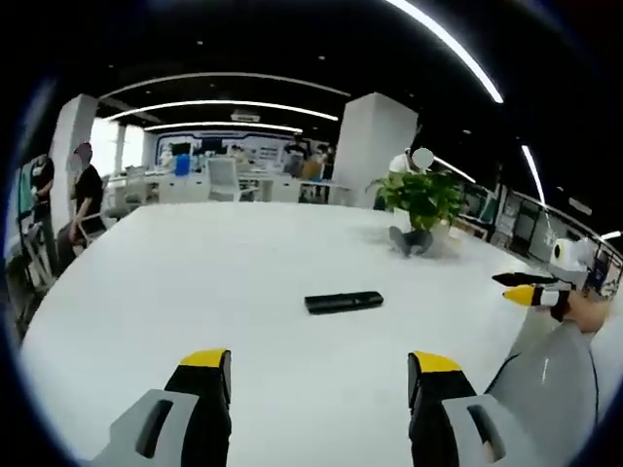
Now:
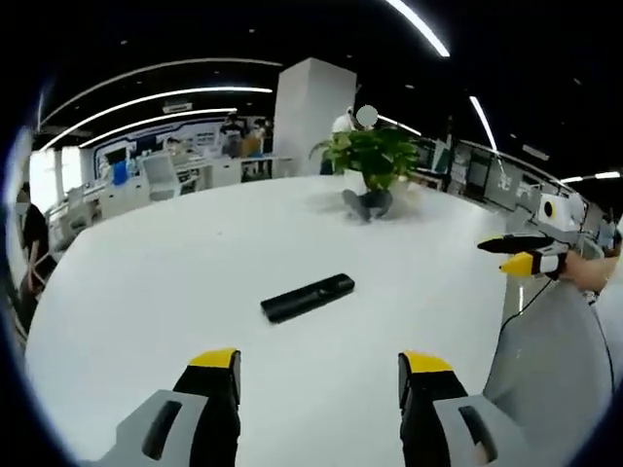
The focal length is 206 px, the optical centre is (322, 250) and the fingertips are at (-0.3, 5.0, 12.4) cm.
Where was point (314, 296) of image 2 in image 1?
[349, 302]
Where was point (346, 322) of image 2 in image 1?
[370, 326]
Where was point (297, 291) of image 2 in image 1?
[335, 296]
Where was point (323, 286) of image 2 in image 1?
[358, 297]
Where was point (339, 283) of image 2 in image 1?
[370, 298]
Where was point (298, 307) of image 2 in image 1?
[335, 307]
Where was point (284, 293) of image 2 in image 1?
[325, 295]
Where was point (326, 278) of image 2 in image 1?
[361, 292]
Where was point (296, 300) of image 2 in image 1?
[334, 301]
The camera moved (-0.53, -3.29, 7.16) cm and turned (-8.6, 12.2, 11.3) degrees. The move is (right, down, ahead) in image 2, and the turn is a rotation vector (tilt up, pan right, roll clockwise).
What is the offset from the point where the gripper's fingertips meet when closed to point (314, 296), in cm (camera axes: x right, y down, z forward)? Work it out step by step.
In image 1: (349, 302)
Lens distortion: small
With the camera's turn undone = (349, 302) rotated by (8.6, -12.2, -11.3) degrees = (311, 268)
Disparity in y = 268 - 296 = -28 px
Pixels from centre = 268 - 250 = 18 px
Depth = (focal length * move down - pixels from centre * move ahead) / disparity = (206 * (-3.29) - 18 * 7.16) / (-28) = (-677.74 - 128.88) / (-28) = -806.62 / (-28) = 28.8 cm
Right of the camera ≈ -1.0 cm
Down from the camera ≈ 6.6 cm
From the fingertips = (right, down, depth) - fingertips = (-1.0, 6.6, 28.8) - (-0.3, 5.0, 12.4) = (-0.7, 1.6, 16.4) cm
If I closed now, would that point be between the fingertips? no
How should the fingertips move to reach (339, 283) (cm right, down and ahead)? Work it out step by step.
In image 1: (370, 298)
Lens distortion: small
With the camera's turn undone = (370, 298) rotated by (8.6, -12.2, -11.3) degrees = (330, 260)
Disparity in y = 260 - 283 = -23 px
Pixels from centre = 260 - 250 = 10 px
Depth = (focal length * move down - pixels from centre * move ahead) / disparity = (206 * (-3.29) - 10 * 7.16) / (-23) = (-677.74 - 71.6) / (-23) = -749.34 / (-23) = 32.6 cm
Right of the camera = (x - centre x) * depth / focal length = (339 - 322) * 32.6 / 206 = 2.7 cm
Down from the camera = (y - centre y) * depth / focal length = (283 - 250) * 32.6 / 206 = 5.2 cm
From the fingertips = (right, down, depth) - fingertips = (2.7, 5.2, 32.6) - (-0.3, 5.0, 12.4) = (3.0, 0.2, 20.2) cm
If I closed now, would that point be between the fingertips? no
